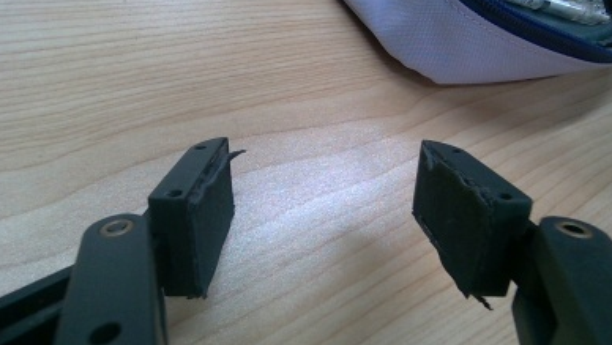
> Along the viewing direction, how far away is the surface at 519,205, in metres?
Depth: 0.066 m.
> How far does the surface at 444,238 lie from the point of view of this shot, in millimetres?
I'd estimate 85 mm.
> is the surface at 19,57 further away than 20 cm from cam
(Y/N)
N.
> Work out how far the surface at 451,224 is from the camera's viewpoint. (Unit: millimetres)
81 mm.
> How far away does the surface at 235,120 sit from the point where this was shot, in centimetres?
I'd say 12.2 cm.
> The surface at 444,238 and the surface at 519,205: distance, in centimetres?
2.2 cm
